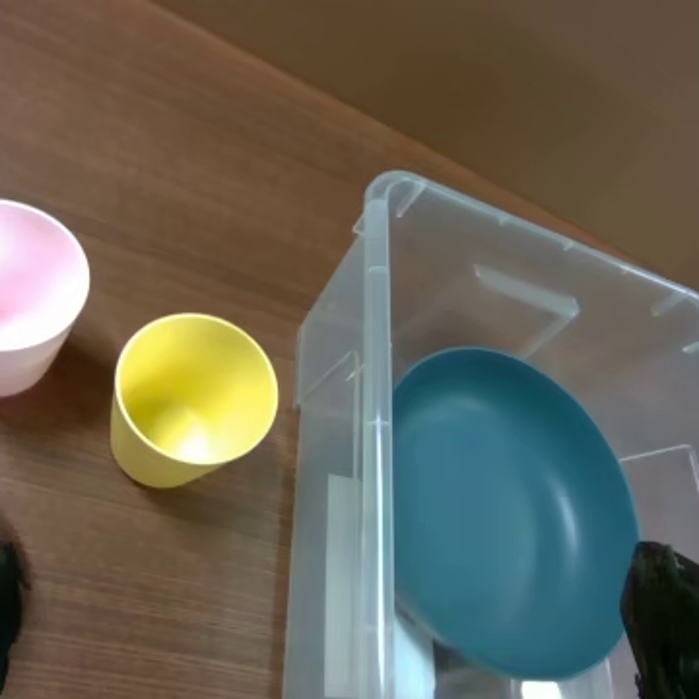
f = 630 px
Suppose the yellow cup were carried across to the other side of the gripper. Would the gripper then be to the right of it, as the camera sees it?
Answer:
no
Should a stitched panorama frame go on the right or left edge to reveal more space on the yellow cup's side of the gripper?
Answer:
left
